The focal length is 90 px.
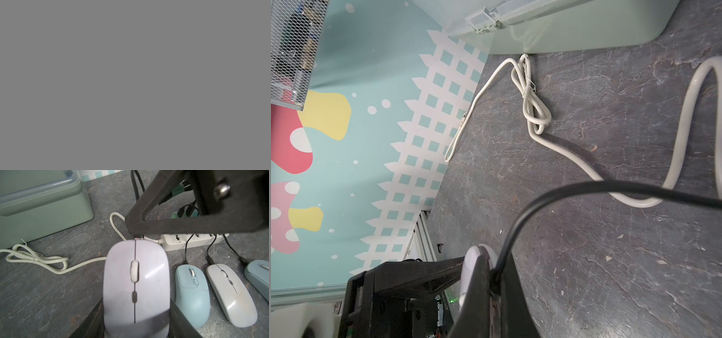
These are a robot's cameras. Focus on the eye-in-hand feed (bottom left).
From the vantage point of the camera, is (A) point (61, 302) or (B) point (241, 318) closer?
(B) point (241, 318)

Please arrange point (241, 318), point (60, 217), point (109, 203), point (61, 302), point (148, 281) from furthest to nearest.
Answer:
point (109, 203)
point (60, 217)
point (61, 302)
point (241, 318)
point (148, 281)

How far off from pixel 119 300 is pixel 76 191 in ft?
0.737

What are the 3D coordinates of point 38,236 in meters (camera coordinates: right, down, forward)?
(-0.260, -0.038, 0.250)

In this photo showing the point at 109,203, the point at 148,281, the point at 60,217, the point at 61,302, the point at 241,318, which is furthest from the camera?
the point at 109,203

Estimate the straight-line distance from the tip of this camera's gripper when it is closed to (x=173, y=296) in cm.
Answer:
14.2

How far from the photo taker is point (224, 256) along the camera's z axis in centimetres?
23.7

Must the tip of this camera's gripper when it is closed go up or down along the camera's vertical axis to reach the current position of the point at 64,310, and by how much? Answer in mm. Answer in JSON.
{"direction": "down", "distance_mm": 66}

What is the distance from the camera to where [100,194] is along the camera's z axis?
34.8 cm

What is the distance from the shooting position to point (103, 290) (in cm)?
7.7

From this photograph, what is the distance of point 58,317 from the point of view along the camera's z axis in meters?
0.190

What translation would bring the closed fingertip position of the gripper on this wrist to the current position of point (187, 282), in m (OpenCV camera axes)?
(0.102, 0.006, 0.090)

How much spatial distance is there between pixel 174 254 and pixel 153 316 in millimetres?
195

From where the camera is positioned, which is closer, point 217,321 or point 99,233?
point 217,321

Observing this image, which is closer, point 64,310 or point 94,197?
point 64,310

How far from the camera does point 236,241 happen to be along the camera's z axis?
0.253 metres

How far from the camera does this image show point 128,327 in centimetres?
7.2

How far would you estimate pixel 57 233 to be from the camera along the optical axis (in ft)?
0.911

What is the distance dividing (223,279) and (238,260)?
8.9 cm

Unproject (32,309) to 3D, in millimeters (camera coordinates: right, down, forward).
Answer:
(-219, 115, 198)

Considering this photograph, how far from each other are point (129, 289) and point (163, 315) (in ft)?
0.106

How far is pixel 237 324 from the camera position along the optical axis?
0.168 m

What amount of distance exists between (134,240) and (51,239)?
1.001 feet

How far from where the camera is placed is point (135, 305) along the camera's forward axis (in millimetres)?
72

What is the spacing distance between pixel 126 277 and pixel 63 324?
0.209 m

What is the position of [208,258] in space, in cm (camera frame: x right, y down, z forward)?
(18.0, 1.7, 23.2)

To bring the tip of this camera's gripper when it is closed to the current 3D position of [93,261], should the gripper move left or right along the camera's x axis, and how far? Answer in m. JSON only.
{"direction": "left", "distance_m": 0.101}
